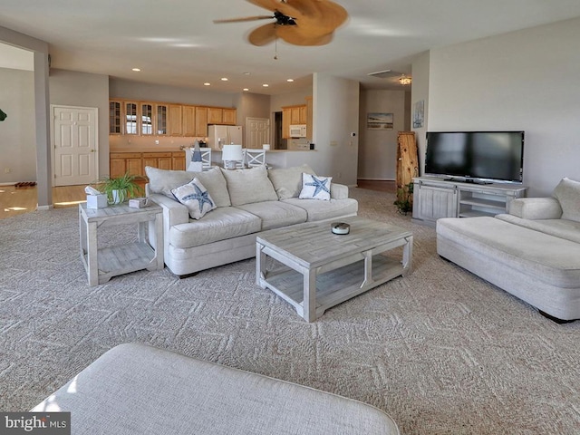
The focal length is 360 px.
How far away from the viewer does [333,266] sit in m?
2.54

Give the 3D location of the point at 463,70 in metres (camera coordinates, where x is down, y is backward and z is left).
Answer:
(-2.22, -5.42, -2.62)

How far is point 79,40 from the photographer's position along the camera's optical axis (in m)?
5.62

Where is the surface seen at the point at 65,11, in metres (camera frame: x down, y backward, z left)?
(-2.53, -4.40, 2.75)

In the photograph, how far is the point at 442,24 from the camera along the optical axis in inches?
183

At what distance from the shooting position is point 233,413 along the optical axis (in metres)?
1.06

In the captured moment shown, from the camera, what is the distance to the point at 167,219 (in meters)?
3.15

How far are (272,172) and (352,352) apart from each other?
2.98m

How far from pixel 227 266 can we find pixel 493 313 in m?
2.25

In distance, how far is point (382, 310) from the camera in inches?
104

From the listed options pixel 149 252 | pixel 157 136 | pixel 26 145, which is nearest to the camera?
pixel 149 252

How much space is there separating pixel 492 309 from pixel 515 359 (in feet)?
2.15

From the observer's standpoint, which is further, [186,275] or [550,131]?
[550,131]

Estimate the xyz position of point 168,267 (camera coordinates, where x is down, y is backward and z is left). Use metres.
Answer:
(0.47, -3.32, 1.13)

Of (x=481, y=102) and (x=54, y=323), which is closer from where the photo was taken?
(x=54, y=323)

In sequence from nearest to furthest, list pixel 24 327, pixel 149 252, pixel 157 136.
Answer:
pixel 24 327, pixel 149 252, pixel 157 136

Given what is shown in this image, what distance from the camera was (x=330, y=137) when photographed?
8.44 meters

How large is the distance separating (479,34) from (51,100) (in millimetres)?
8458

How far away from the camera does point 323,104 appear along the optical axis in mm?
8109

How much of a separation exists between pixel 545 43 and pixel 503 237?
10.5ft

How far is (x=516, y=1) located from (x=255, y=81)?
6.15m

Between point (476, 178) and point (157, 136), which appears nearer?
point (476, 178)

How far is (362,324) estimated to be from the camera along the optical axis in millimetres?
2420
